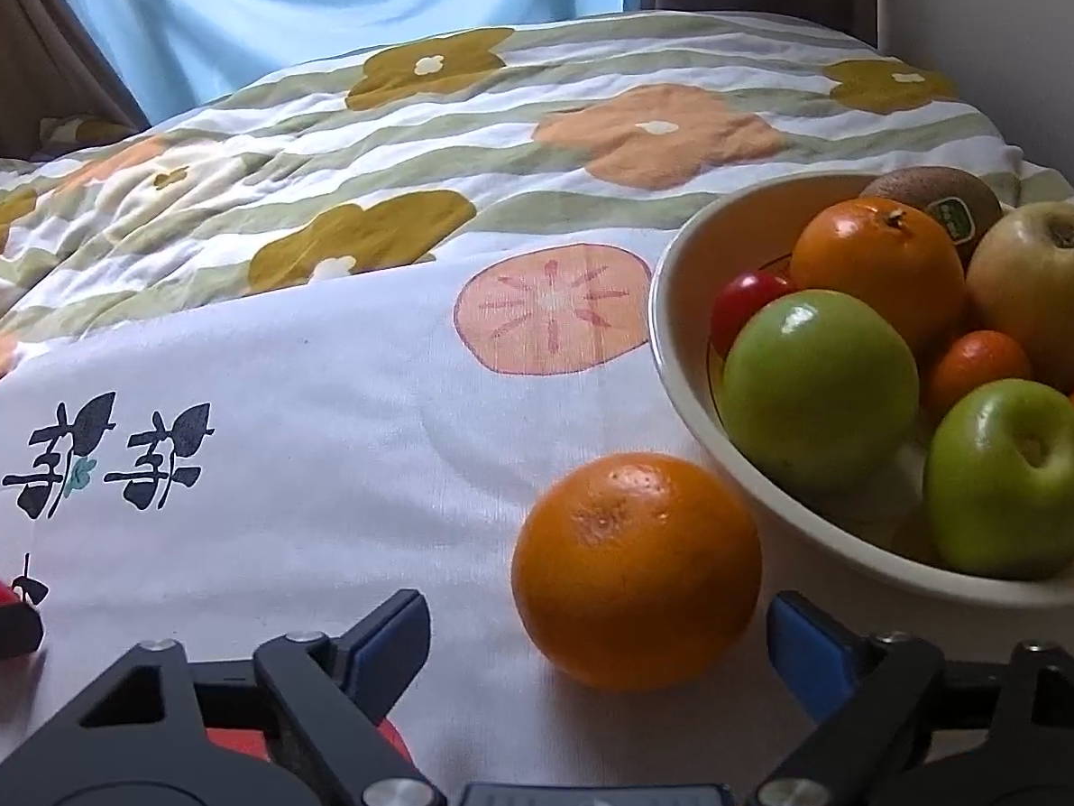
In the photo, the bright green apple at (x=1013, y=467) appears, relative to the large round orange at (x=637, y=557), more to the right.
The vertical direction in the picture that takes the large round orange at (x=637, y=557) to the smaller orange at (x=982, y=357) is up.
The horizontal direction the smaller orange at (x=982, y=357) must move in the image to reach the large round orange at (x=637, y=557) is left.
